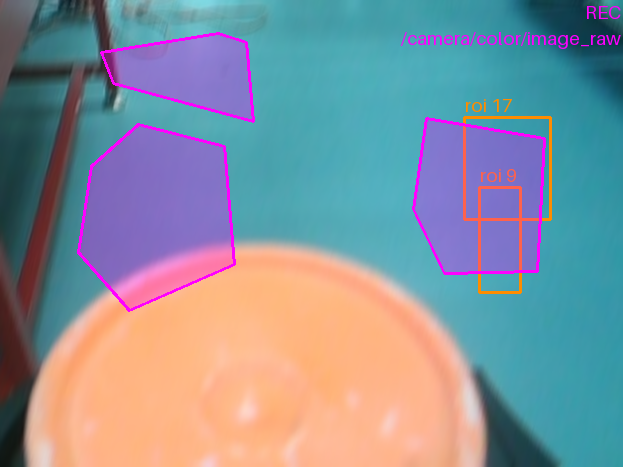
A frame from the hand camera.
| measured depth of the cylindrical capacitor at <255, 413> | 0.3 feet |
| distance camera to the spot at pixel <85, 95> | 7.3 feet |
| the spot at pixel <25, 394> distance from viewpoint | 0.3 feet |
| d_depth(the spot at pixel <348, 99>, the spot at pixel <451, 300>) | 2.1 feet |
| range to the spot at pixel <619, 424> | 4.6 feet |
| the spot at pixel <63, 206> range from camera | 5.9 feet |
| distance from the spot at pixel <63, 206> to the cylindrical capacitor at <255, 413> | 6.0 feet |
